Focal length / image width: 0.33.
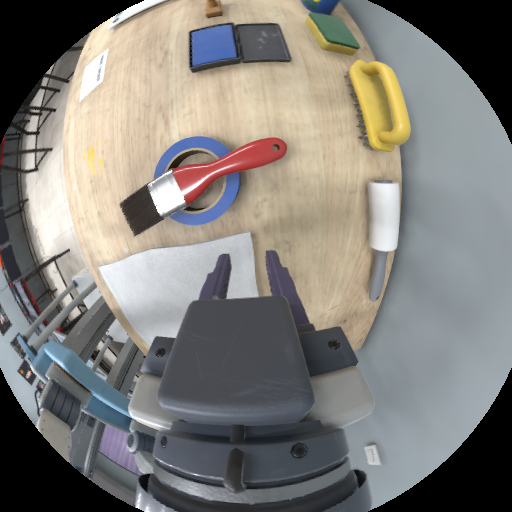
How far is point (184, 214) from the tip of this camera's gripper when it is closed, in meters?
0.102

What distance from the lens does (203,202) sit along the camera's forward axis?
21.2 centimetres

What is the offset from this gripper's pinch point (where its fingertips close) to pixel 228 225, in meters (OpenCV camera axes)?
(-0.030, -0.046, 0.059)

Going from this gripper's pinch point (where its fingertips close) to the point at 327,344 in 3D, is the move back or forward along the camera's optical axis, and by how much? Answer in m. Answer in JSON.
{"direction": "back", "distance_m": 0.116}

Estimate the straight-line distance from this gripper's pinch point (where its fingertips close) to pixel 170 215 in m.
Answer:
0.109

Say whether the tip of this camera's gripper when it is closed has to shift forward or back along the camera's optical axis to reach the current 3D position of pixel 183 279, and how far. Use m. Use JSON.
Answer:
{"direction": "forward", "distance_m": 0.087}

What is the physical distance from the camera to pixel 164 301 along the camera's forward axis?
27.6 cm

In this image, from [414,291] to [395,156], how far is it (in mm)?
243

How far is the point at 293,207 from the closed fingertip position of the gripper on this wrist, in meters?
0.105

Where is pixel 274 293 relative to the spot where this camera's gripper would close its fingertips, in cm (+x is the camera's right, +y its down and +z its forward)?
(2.0, 2.1, -6.2)

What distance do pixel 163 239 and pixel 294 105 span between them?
27.2 cm

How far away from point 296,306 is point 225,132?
21.5cm

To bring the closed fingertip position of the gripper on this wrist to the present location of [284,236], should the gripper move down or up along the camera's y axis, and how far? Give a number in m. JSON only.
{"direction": "up", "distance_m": 0.031}

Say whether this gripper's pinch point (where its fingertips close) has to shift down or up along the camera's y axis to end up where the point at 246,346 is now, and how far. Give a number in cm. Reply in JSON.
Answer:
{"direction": "down", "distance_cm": 1.7}

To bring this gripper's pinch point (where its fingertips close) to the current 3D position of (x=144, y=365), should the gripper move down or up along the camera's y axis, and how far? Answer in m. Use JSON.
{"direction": "down", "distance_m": 0.038}

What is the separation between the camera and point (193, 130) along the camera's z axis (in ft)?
0.554

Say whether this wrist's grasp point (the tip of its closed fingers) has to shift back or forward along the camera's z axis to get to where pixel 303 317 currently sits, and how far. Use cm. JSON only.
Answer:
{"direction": "back", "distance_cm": 8.8}

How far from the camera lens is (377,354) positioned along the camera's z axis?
1.010 feet

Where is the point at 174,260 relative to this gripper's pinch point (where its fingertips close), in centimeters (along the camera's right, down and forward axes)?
(-11.9, 0.4, 7.3)

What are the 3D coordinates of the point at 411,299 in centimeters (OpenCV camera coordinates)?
(29.4, 8.2, 21.4)
